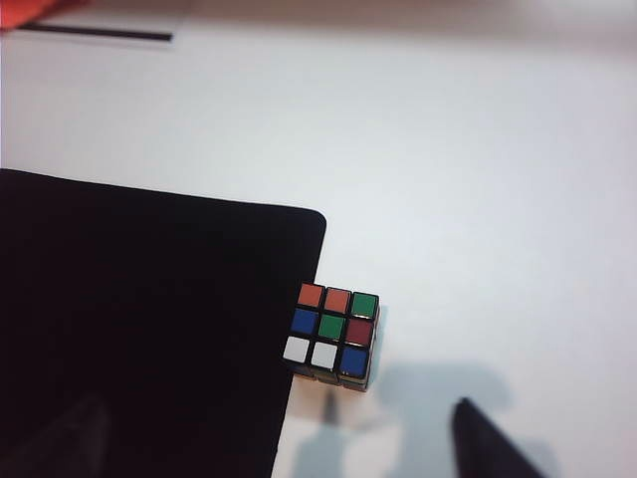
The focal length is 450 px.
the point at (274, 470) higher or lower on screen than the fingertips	lower
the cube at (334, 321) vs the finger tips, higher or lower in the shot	higher
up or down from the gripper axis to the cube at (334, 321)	down
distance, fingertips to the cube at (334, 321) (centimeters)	21
